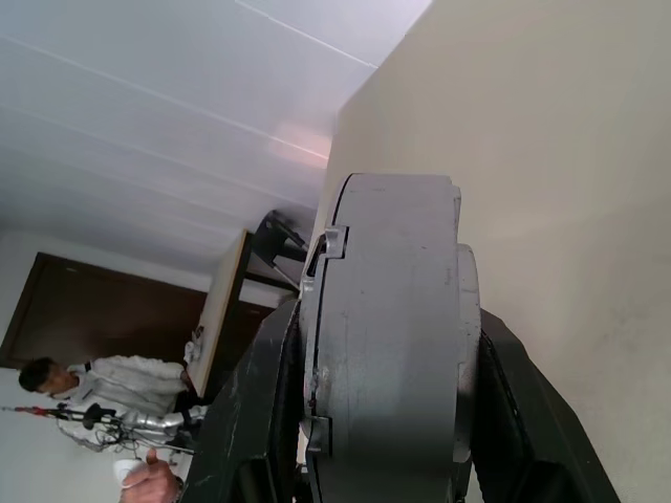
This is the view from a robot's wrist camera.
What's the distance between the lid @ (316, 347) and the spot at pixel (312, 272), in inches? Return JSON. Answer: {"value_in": 0.8}
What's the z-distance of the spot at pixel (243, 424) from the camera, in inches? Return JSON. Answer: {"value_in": 2.4}
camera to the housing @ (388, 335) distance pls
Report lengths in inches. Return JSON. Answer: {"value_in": 2.7}
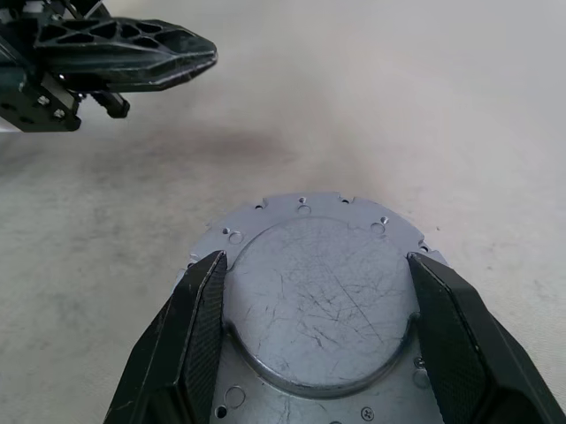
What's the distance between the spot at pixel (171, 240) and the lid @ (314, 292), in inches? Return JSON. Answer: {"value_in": 4.0}
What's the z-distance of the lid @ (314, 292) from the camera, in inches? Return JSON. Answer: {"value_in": 3.9}
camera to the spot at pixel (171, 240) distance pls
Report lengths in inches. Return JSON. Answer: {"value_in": 6.9}
